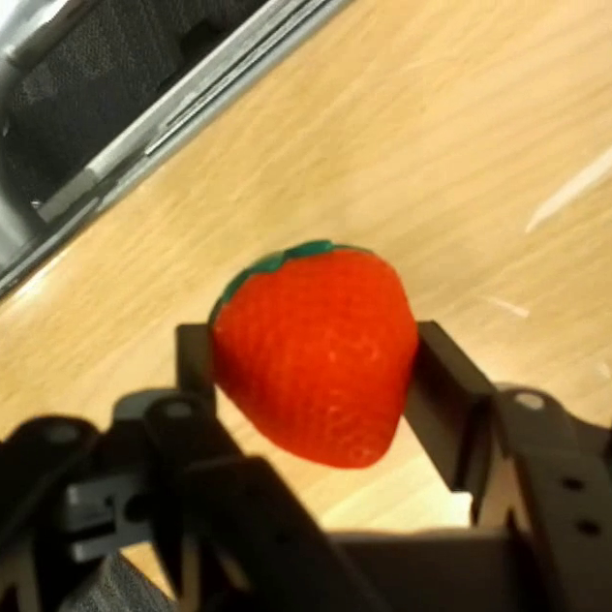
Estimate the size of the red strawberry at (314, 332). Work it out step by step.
Actual span ~ 4.7 cm
Endpoints: (287, 450), (334, 245)
Apparent span = sqrt((334 - 287)**2 + (450 - 245)**2) = 210 px
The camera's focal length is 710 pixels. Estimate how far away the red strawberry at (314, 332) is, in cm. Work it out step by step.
Distance from the camera = focal length * actual span / apparent span = 710 * 4.7 / 210 = 15.9 cm
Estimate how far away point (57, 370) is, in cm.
21.5
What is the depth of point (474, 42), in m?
0.168
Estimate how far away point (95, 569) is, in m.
0.117
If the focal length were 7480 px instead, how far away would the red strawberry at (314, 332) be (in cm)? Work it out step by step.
Distance from the camera = focal length * actual span / apparent span = 7480 * 4.7 / 210 = 167.4 cm
